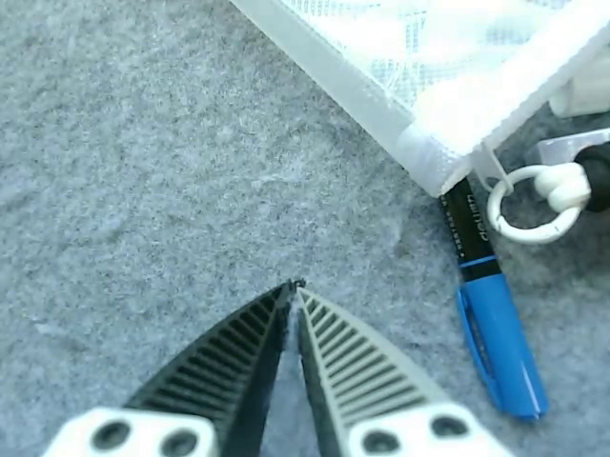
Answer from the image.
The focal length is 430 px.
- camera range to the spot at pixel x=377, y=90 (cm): 11.7
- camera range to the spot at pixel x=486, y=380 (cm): 12.4
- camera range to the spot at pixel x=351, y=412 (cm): 8.1
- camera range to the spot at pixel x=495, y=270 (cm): 12.5
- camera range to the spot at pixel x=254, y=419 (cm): 9.4
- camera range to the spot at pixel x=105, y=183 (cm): 17.0
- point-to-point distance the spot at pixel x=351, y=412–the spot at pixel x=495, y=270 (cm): 6.8
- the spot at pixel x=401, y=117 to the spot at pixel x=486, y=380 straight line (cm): 7.8
